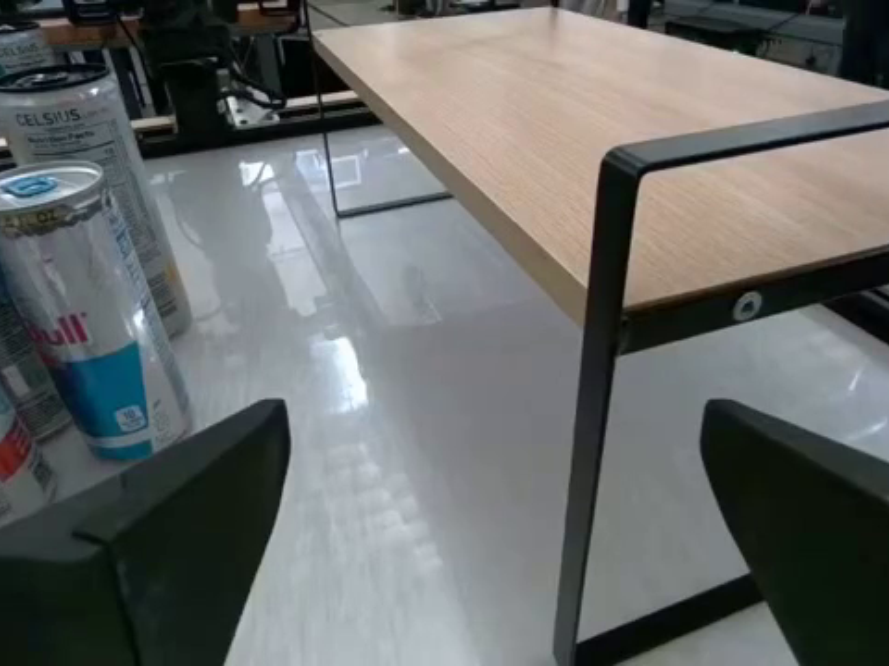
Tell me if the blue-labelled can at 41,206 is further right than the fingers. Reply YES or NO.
NO

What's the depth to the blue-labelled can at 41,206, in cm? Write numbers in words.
twenty-two centimetres

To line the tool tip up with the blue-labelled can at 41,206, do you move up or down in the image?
up

